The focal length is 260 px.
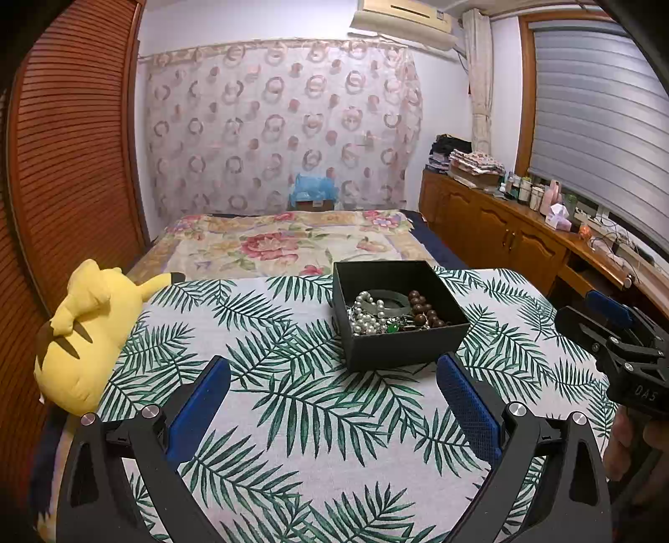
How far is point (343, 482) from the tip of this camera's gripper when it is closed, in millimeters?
126

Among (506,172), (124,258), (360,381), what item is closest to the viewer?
(360,381)

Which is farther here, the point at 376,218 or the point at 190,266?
the point at 376,218

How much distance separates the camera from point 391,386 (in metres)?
0.240

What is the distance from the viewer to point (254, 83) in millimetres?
1439

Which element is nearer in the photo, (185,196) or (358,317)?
(358,317)

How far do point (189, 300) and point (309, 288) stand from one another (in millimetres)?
180

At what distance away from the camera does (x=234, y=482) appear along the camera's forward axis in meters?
0.150

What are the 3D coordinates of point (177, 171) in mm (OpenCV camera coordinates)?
(-1279, -926, 1673)

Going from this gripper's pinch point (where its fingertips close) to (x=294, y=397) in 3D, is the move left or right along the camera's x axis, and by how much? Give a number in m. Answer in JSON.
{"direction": "left", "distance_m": 0.038}

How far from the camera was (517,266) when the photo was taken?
119.7 cm

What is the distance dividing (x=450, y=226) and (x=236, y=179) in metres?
1.729

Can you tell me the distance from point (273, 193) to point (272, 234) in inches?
36.87

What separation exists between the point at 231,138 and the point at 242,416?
2.040 meters

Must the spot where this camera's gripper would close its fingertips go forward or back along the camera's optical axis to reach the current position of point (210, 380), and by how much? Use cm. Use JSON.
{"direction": "back", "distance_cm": 4.2}

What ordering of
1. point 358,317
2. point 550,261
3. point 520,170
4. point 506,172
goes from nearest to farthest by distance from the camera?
point 358,317 < point 550,261 < point 520,170 < point 506,172

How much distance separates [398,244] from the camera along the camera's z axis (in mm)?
1190

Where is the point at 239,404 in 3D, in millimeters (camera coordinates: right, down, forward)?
(-89, 114, 213)

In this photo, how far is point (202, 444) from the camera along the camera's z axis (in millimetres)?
172

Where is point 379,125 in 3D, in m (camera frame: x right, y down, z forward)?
(0.363, -1.298, 1.783)

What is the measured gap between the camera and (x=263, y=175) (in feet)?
6.157

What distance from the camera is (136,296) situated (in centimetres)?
52.1

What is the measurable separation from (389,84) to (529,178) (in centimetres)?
132.4

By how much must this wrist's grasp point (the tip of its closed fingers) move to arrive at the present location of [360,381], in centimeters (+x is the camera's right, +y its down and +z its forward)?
(2.6, 6.3, 11.6)

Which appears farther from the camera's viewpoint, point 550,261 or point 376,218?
point 376,218

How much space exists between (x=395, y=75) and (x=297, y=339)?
2.248 m

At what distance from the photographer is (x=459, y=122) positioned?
1.804 metres
